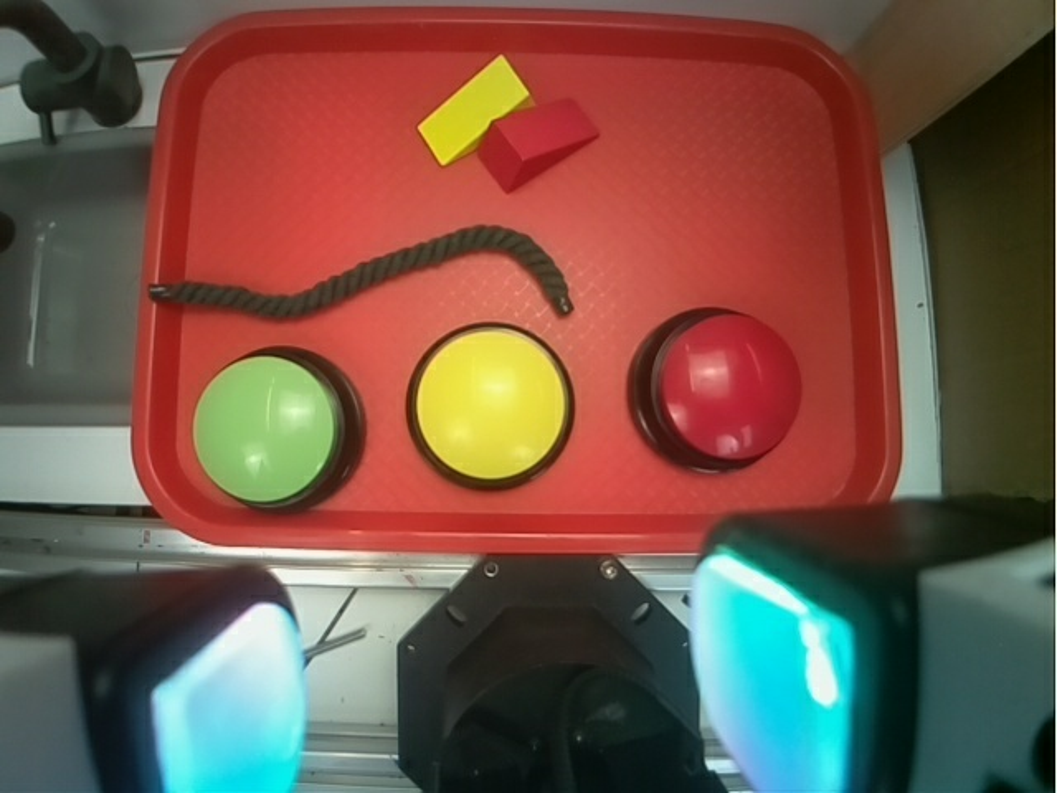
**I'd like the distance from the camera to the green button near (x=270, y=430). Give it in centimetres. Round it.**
26 cm from the camera.

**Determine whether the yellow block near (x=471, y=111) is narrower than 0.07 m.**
Yes

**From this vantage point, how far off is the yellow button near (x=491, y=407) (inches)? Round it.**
It's roughly 10 in from the lens.

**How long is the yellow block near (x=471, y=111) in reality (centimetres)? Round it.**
Roughly 6 cm at its longest.

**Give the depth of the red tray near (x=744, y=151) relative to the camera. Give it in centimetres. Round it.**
31 cm, roughly.

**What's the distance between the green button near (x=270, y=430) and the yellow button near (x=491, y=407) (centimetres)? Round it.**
11 cm

